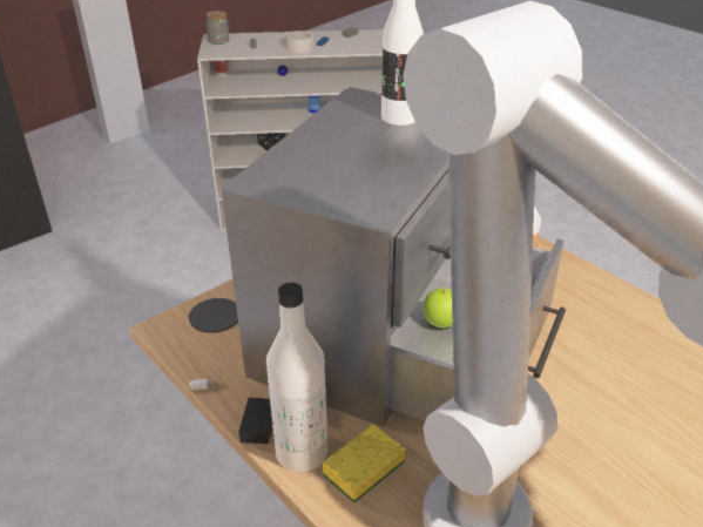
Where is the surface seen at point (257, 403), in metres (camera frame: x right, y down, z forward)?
(-0.143, 0.213, 1.120)

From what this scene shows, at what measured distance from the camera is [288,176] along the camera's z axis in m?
1.018

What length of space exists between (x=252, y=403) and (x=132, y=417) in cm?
127.9

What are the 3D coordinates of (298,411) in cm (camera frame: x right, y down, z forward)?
(-7.0, 19.6, 97.0)

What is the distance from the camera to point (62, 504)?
201.0cm

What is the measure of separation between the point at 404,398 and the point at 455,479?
24.3 centimetres

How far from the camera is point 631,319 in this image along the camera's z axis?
1304mm

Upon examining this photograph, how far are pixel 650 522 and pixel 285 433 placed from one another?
0.505 m

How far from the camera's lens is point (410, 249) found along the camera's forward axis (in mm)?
956

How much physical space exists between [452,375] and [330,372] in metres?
0.189

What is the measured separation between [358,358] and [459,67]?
0.547 meters

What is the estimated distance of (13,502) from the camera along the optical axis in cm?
201.5

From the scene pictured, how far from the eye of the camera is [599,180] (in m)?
0.632

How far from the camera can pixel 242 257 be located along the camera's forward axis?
104.4 cm

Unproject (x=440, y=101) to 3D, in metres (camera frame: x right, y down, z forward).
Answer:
(0.077, -0.140, 0.630)

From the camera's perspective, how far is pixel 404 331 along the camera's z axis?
49.46 inches

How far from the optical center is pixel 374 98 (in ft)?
4.047

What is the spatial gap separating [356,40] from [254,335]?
6.366ft
